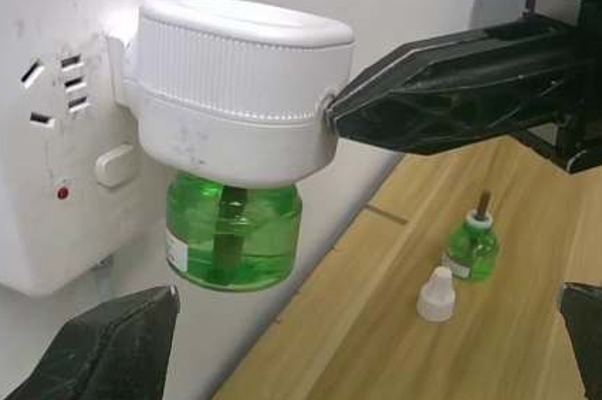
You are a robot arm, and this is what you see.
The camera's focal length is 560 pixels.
**Question:** After a left-right flip of the image, is the translucent green liquid bottle @ (232, 236) to the right or left of the small white cap @ (436, 295)?
**Answer:** right

**Question:** If this photo were flipped top-to-bottom, which side of the translucent green liquid bottle @ (232, 236) would the small white cap @ (436, 295) be on: right or left?
**Answer:** right

